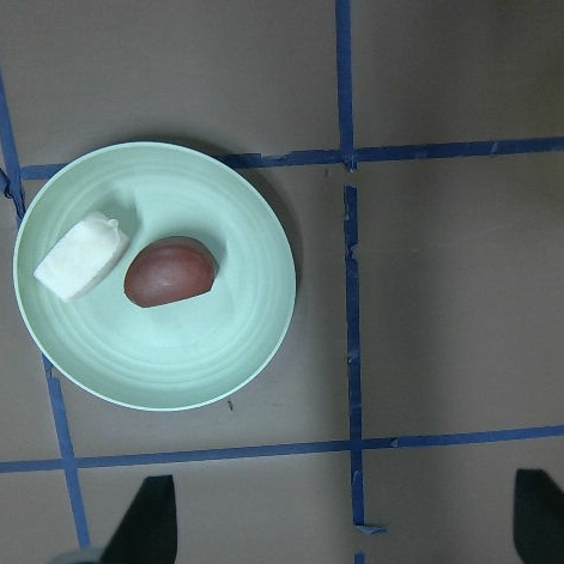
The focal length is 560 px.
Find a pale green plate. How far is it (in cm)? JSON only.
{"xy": [181, 353], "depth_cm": 43.8}
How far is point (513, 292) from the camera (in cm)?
43.8
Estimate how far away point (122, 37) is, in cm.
37.5
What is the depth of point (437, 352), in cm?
45.1
